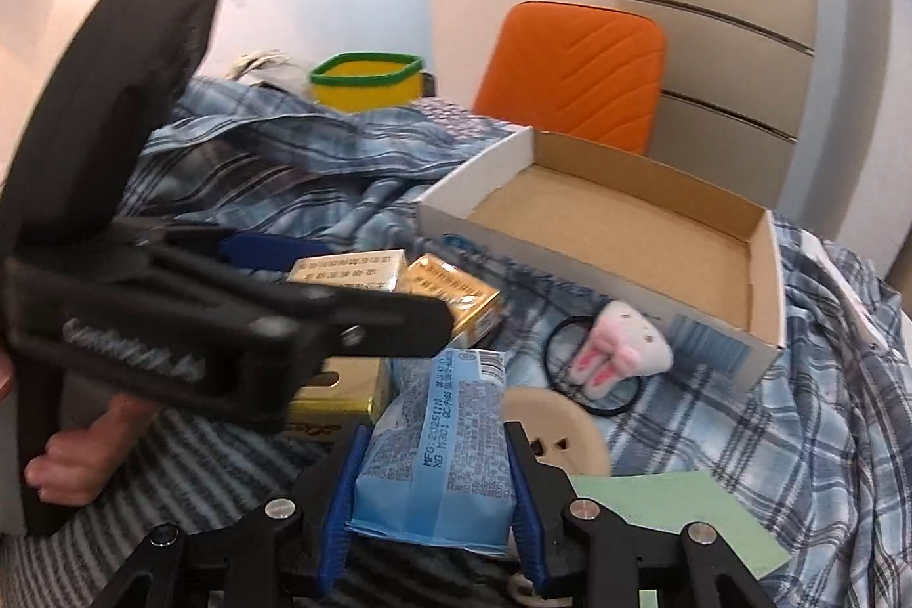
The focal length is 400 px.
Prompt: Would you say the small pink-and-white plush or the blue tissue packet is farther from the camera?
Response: The small pink-and-white plush

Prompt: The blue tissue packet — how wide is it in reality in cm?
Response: 3.7 centimetres

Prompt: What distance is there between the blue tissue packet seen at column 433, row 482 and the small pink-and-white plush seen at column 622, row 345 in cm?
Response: 12.8 centimetres

